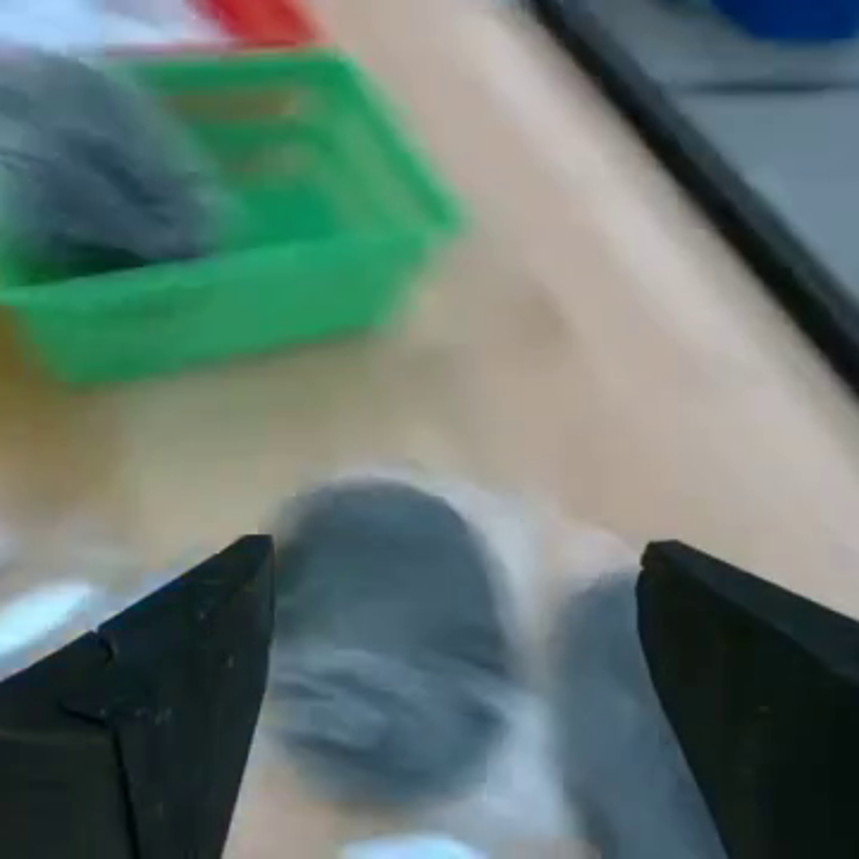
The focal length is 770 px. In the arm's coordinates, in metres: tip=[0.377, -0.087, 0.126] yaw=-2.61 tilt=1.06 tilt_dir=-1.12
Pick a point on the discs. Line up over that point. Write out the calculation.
Discs: pixel (385, 633)
Going straight down, the gripper lands at: (355, 783)
Offset right in the image ~ 0.007 m
Offset up in the image ~ 0.039 m
Image right, in the arm's axes = (cos(yaw), sin(yaw)) = (cos(-2.61), sin(-2.61)) = (-0.862, -0.507)
Image up, in the arm's axes = (-sin(yaw), cos(yaw)) = (0.507, -0.862)
Move = offset right * image right + offset up * image up = 0.007 * (-0.862, -0.507) + 0.039 * (0.507, -0.862) = (0.014, -0.037) m
Goal = tip + move = (0.377, -0.087) + (0.014, -0.037) = (0.391, -0.124) m
Distance to move = sqrt(0.014**2 + (-0.037)**2) = 0.040 m
Lined up already (within 0.02 m)? 0.040 >= 0.02, so no
